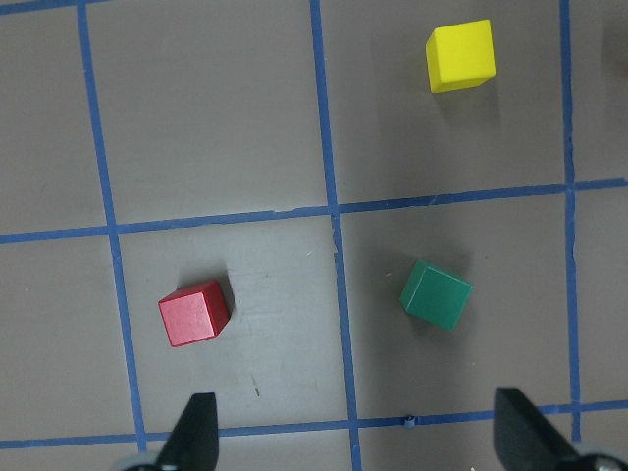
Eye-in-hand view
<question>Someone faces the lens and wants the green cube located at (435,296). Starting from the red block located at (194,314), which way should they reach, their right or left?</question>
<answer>Left.</answer>
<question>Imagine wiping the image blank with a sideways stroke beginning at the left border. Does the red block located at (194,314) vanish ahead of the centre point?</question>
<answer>Yes.</answer>
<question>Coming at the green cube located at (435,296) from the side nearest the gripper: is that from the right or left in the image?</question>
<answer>Left.</answer>
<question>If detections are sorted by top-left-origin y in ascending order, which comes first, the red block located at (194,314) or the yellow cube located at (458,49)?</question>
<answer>The yellow cube.</answer>
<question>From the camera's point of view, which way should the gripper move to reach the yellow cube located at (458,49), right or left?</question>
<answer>Right.</answer>
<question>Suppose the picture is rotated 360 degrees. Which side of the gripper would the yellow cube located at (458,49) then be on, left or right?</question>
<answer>Right.</answer>
